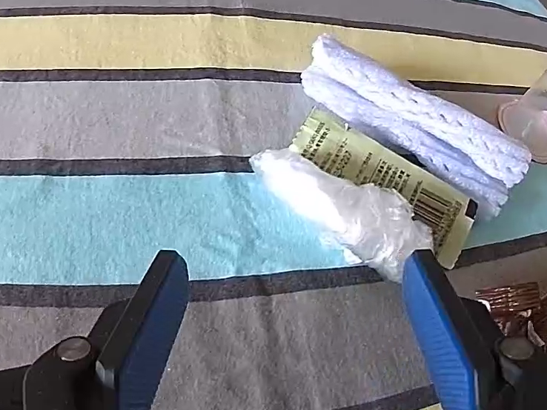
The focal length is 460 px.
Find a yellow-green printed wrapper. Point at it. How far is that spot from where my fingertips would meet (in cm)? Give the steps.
Where the fingertips would meet: at (298, 258), depth ≈ 13.1 cm
Yellow-green printed wrapper: at (379, 170), depth ≈ 18.1 cm
Ahead = object depth - fingertip depth = 18.1 - 13.1 = 5.0 cm
Right of the fingertips ≈ 3.2 cm
Down from the fingertips ≈ -2.2 cm
Total distance = √(ahead² + right² + down²) = √(5.0² + 3.2² + (-2.2)²) = 6.3 cm
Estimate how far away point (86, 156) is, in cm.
16.4
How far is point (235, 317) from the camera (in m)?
0.14
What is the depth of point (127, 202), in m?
0.16
